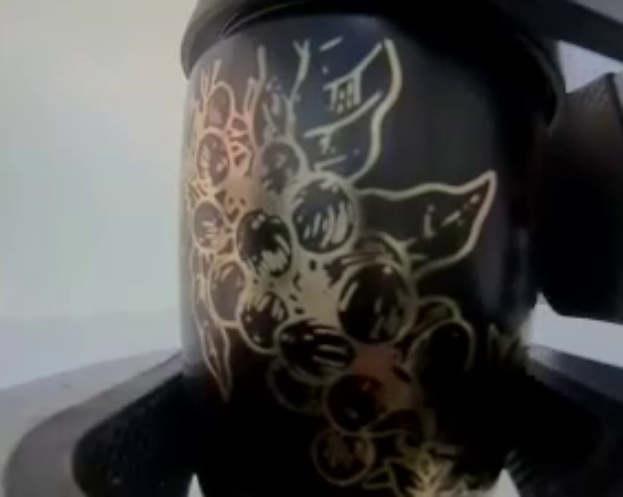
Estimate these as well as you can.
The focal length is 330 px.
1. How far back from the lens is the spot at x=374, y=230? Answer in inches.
2.5 inches
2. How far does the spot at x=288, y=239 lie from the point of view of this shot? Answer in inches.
2.6 inches
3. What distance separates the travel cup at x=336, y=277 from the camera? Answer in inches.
2.5 inches
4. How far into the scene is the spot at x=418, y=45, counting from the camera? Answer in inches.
2.1 inches
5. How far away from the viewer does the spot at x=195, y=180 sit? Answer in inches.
3.1 inches
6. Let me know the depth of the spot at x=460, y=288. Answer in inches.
2.5 inches
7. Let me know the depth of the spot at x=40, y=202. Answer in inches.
23.0 inches
